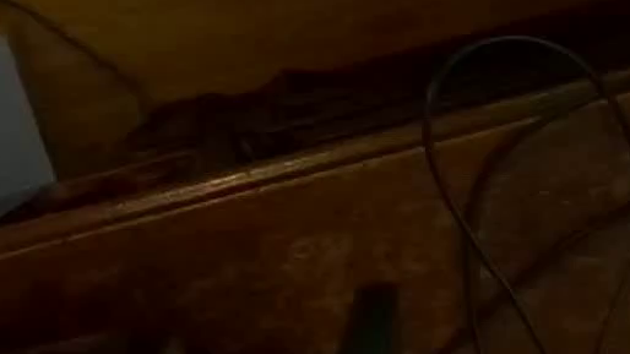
1. What's the camera's distance to point 173,85? Reply in plain English.
About 134.0 centimetres.
2. What's the distance to point 474,129 from the camera position? Reply in plain English.
Its depth is about 49.2 centimetres.
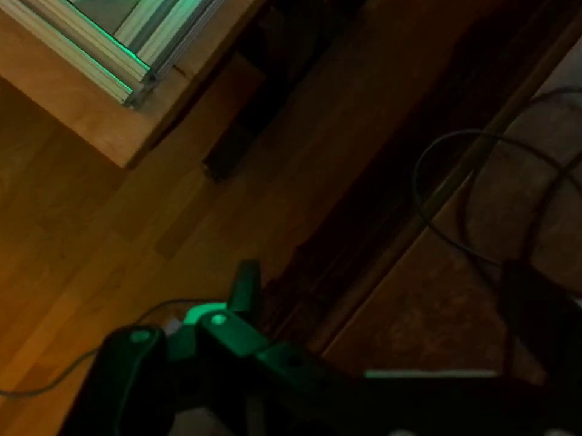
3. What's the camera's distance to point 439,341? Reply in plain English.
About 38.3 centimetres.
4. What's the distance to point 324,369 from the camera position? Reply in plain English.
Its depth is about 8.9 centimetres.
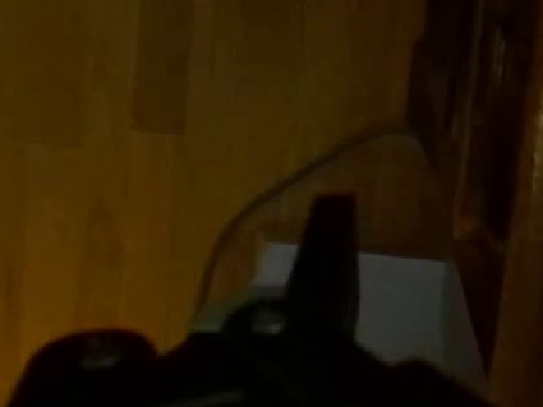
5. What's the camera's distance to point 31,143? Reply in plain English.
About 110.9 centimetres.
6. What's the distance to point 211,292 from the camera position? Reply in plain English.
Its depth is about 114.3 centimetres.
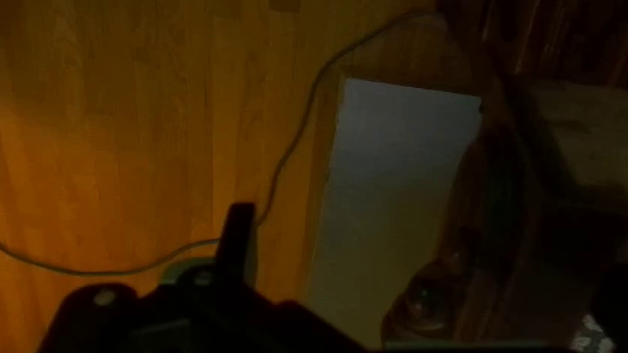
7. What's the camera's distance to point 268,131? Reply in plain English.
About 119.0 centimetres.
8. What's the distance to point 368,53 from the camera position? Reply in plain English.
Its depth is about 106.2 centimetres.
